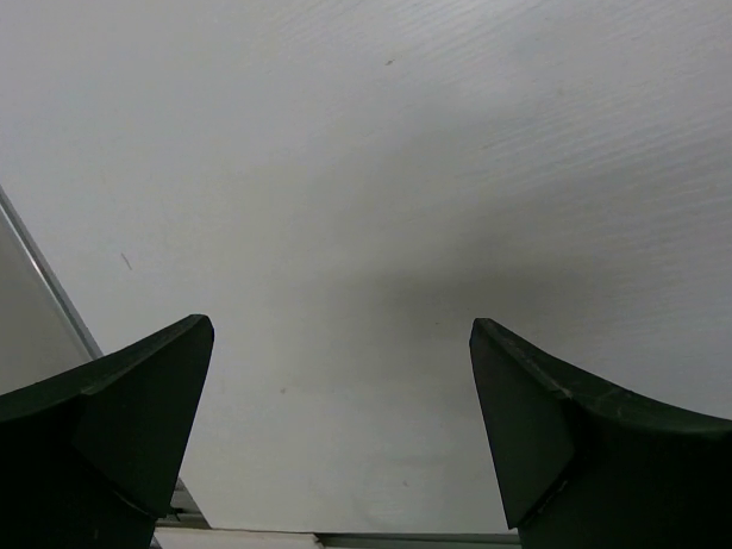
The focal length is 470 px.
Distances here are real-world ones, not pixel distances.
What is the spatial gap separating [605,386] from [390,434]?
229 mm

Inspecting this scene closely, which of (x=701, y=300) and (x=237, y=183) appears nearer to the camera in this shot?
(x=701, y=300)

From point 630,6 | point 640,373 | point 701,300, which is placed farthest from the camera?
point 640,373

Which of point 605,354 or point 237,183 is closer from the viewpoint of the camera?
point 605,354

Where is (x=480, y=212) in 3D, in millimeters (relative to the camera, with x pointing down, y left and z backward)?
(-30, -56, -229)

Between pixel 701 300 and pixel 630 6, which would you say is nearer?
pixel 630 6

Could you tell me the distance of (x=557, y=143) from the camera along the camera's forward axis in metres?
0.21

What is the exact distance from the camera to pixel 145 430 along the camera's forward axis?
0.10m

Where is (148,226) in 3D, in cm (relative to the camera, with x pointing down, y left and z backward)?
(-3.1, 14.2, -30.0)

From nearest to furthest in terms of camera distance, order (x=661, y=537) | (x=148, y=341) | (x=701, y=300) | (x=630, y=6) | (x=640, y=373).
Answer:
(x=661, y=537) → (x=148, y=341) → (x=630, y=6) → (x=701, y=300) → (x=640, y=373)

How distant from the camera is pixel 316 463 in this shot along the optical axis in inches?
13.25

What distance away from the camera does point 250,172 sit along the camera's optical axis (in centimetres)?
26.0

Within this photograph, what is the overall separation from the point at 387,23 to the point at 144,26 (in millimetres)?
136

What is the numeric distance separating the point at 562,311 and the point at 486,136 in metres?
0.09

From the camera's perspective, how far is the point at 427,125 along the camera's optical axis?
0.724 feet

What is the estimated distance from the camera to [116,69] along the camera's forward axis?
0.860ft

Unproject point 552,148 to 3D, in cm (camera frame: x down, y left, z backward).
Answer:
(-5.6, -8.3, -20.8)

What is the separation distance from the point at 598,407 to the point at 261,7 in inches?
9.01

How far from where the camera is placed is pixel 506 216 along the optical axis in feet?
0.74

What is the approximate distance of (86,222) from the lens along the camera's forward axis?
0.32m

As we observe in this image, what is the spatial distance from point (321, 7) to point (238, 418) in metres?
0.28

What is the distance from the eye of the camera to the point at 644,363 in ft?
0.76

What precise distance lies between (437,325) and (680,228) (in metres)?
0.12
